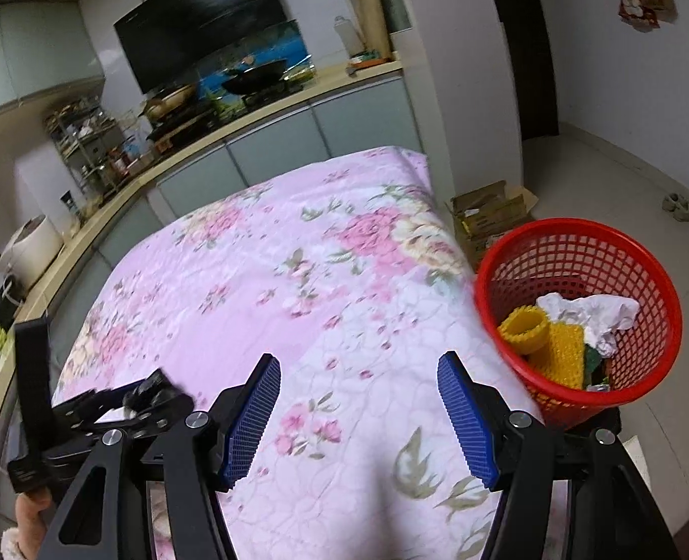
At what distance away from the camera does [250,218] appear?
0.471m

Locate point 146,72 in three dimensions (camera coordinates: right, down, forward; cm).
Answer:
(-104.8, -108.2, 110.1)

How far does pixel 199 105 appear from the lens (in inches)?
45.80

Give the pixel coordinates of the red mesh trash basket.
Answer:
(630, 376)

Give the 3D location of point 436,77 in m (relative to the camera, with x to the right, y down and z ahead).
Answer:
(0.284, -0.646, 0.806)

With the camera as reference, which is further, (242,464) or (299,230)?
(299,230)

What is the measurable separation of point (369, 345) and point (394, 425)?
68 mm

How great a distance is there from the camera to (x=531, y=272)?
0.992 ft

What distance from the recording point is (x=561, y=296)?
12.24 inches

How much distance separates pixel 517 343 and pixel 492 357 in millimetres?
35

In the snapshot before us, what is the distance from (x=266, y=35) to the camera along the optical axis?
1224 millimetres

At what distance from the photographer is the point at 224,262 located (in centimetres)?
40.6

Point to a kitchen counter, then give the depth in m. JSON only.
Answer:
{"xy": [200, 148], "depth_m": 1.078}

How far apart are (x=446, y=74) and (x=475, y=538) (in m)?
1.082

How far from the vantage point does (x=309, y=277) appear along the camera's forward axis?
31.5 cm

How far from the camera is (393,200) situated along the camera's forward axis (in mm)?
365

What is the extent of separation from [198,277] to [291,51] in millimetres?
1508

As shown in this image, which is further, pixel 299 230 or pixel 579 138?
pixel 579 138

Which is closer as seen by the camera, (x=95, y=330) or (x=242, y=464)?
(x=242, y=464)

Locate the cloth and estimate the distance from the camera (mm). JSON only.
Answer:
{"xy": [271, 295], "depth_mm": 317}
